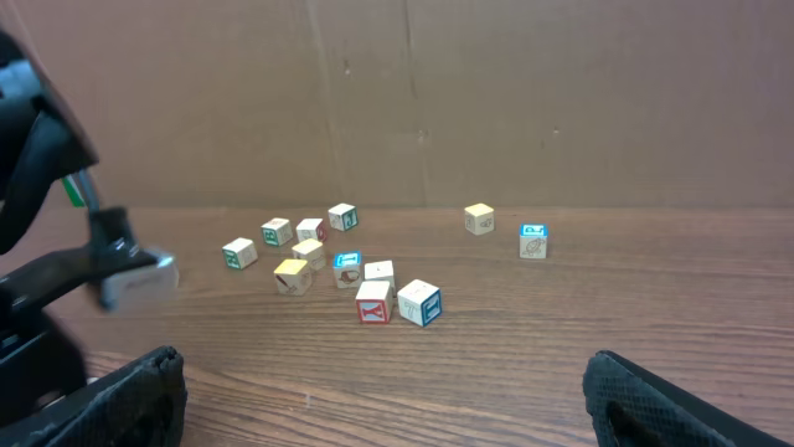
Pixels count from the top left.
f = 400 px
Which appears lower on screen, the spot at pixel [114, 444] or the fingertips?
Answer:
the spot at pixel [114, 444]
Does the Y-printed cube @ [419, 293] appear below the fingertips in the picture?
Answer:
no
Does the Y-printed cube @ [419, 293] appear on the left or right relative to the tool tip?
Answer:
right
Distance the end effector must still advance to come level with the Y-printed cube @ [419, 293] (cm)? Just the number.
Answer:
25.2
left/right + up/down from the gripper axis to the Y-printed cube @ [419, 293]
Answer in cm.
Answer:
right 2.4; down 15.2
